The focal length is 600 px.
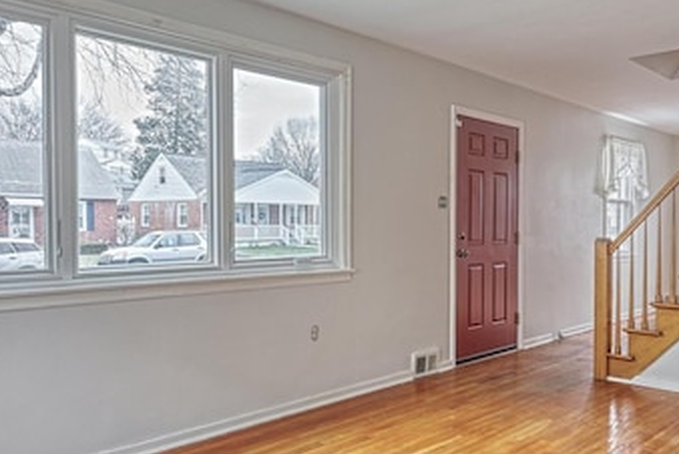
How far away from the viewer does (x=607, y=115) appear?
668cm

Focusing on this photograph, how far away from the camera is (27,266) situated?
2990 mm

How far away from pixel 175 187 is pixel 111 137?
16.3 inches

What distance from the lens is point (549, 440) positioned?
318 centimetres

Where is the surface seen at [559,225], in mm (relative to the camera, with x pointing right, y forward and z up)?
(2294, 5990, 7)

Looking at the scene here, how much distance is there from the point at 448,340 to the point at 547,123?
2.47 metres

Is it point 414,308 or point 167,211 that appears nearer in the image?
point 167,211

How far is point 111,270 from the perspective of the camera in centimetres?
323

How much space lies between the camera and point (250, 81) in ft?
12.4

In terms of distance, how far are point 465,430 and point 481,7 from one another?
2.51 meters

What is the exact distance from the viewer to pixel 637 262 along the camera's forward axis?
7296 millimetres

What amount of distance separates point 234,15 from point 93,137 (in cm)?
108

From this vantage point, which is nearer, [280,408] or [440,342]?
[280,408]

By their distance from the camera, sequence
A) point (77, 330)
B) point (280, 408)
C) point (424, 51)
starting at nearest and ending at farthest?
1. point (77, 330)
2. point (280, 408)
3. point (424, 51)

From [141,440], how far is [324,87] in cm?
242

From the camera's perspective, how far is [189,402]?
3.42 metres

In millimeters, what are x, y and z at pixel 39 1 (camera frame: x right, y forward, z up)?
(-1340, 2984, 1025)

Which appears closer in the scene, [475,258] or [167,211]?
[167,211]

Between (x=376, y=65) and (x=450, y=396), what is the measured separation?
241 cm

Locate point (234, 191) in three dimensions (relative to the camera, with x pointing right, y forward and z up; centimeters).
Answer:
(-60, 369, 20)

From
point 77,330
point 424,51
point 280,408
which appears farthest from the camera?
point 424,51

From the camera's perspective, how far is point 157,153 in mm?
3404

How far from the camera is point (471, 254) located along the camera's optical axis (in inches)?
199
